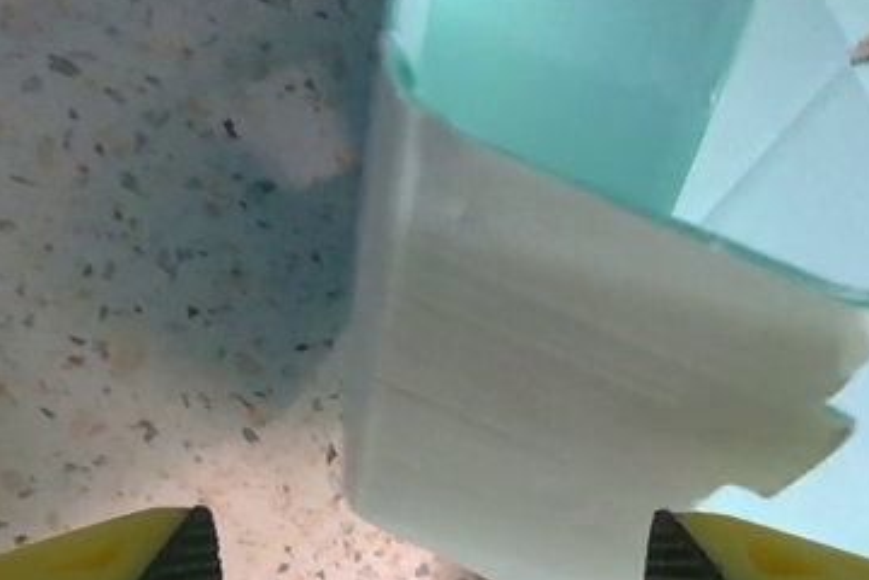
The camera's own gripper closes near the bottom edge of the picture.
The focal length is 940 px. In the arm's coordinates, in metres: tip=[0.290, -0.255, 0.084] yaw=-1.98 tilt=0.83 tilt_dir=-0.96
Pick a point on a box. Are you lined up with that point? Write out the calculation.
Box: pixel (590, 363)
Going straight down, the gripper lands at: (218, 499)
Offset right in the picture ≈ 0.007 m
Offset up in the picture ≈ 0.018 m
Picture right, in the arm's axes = (cos(yaw), sin(yaw)) = (cos(-1.98), sin(-1.98)) = (-0.398, -0.917)
Picture up, in the arm's axes = (-sin(yaw), cos(yaw)) = (0.917, -0.398)
Move = offset right × picture right + offset up × picture up = 0.007 × (-0.398, -0.917) + 0.018 × (0.917, -0.398) = (0.014, -0.014) m
Goal = tip + move = (0.290, -0.255) + (0.014, -0.014) = (0.304, -0.269) m
Length of the move = √(0.014² + (-0.014)²) = 0.01980 m
Lined up (within 0.02 m)? 0.01980 < 0.02, so yes
